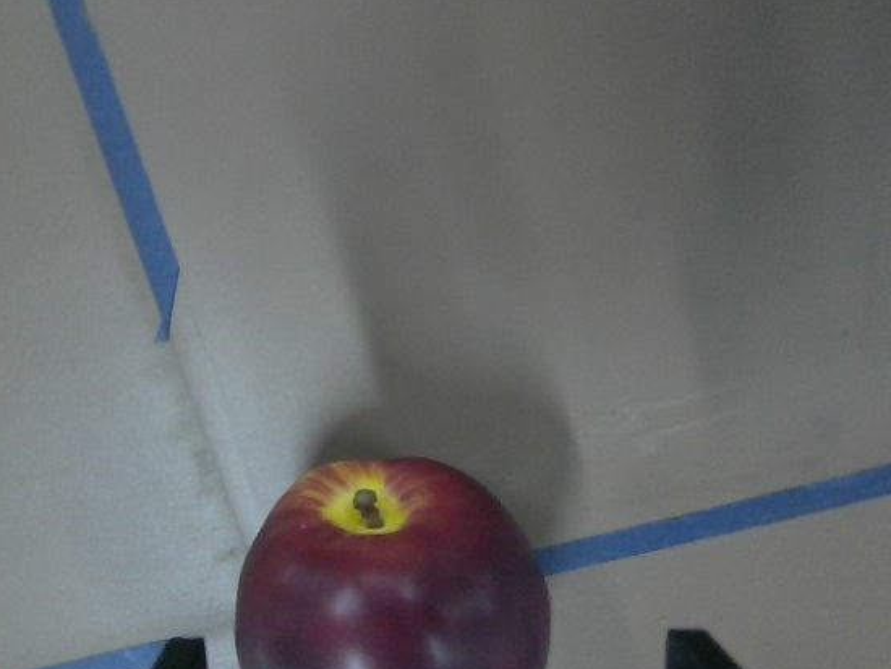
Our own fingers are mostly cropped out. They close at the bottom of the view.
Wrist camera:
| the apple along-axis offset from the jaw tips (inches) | 0.4 |
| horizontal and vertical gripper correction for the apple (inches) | left: 0.3 and up: 0.3 |
